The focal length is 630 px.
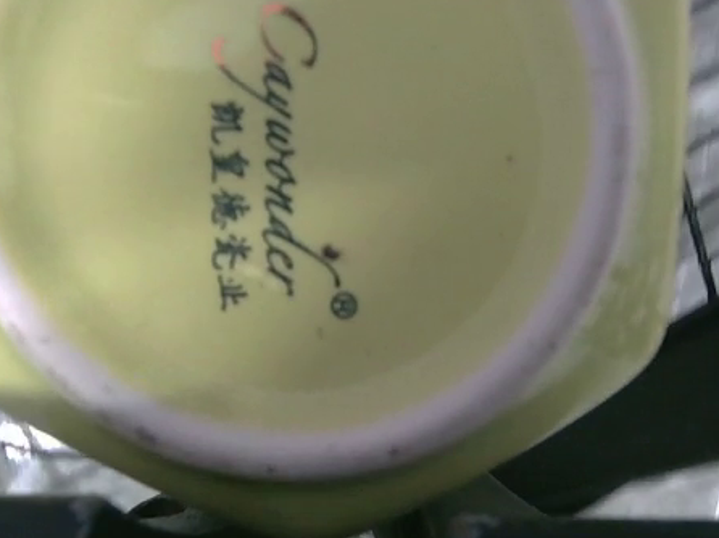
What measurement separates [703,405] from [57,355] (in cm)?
15.4

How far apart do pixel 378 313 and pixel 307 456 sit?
16 mm

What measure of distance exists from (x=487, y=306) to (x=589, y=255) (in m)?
0.011

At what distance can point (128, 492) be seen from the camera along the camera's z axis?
187mm

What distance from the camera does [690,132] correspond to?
0.668 ft

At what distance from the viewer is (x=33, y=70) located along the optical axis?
2.45 inches

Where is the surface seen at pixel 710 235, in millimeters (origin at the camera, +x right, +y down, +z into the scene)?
(122, -12, 215)

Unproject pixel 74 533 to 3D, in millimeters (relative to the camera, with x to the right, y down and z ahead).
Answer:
(-15, 14, 33)

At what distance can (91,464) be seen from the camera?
0.602 ft

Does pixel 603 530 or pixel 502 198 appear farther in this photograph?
pixel 502 198

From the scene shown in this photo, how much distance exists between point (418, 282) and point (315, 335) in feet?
0.038

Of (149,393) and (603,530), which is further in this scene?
(149,393)

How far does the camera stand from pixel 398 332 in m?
0.063

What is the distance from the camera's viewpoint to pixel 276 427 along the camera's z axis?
0.062 meters

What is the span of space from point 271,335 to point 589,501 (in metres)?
0.114

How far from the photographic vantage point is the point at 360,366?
6.3 centimetres

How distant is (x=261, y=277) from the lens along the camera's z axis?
63 millimetres

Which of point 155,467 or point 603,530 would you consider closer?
point 603,530

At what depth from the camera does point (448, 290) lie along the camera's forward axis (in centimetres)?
6.3

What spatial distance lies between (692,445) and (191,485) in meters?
0.126

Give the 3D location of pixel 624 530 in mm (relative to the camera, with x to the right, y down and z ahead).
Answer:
(14, 14, 32)
